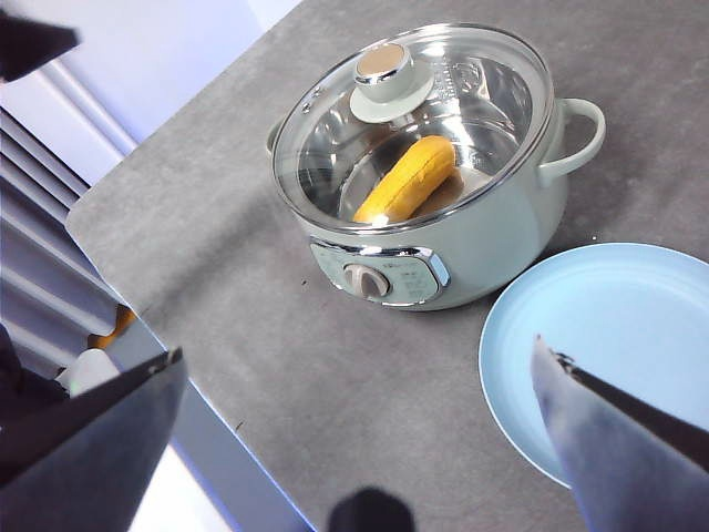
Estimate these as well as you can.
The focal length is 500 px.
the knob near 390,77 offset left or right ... 2 cm to the right
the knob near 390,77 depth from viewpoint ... 38 cm
